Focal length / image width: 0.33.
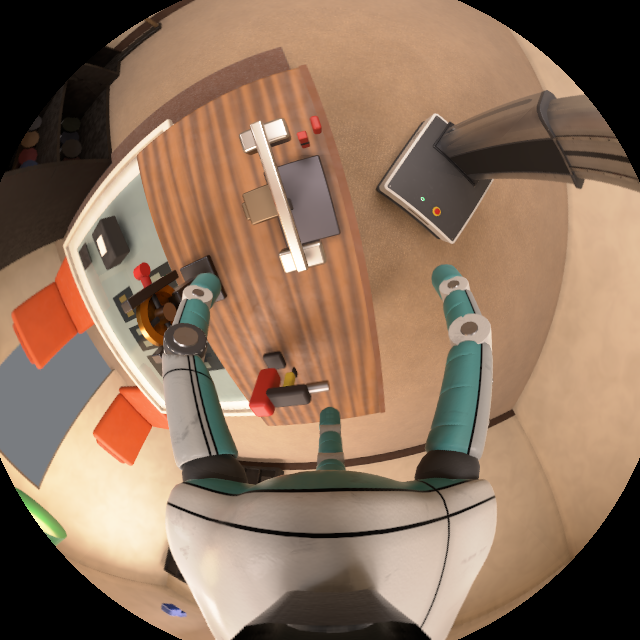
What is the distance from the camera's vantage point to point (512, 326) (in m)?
1.441

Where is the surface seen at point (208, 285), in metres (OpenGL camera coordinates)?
(-0.060, 0.019, -0.102)

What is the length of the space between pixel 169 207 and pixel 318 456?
0.592m

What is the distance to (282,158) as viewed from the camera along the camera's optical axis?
0.341m

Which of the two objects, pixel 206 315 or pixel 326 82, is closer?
pixel 206 315

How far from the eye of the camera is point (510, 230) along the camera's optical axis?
1020mm

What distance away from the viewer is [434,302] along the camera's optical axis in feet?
4.468

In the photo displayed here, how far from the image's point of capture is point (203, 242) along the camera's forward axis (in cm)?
43.2

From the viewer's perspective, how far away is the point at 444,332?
1489mm

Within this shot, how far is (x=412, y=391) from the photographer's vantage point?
184.3 centimetres

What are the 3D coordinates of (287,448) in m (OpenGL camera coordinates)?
(-0.451, -1.783, -2.516)

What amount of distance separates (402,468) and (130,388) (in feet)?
11.249

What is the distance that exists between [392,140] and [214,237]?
1149mm

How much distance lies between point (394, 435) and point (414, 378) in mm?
1095

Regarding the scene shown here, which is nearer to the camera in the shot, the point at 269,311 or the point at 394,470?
the point at 269,311

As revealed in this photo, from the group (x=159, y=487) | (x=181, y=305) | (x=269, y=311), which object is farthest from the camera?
(x=159, y=487)

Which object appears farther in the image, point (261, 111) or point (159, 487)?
point (159, 487)

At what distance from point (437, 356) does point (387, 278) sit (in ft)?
2.926

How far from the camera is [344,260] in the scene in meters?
0.455

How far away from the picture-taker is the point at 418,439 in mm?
2403

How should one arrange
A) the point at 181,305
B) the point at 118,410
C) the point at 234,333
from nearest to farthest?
the point at 181,305
the point at 234,333
the point at 118,410

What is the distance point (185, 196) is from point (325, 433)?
0.552 meters

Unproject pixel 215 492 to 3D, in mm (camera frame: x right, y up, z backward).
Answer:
(-22, -36, -30)
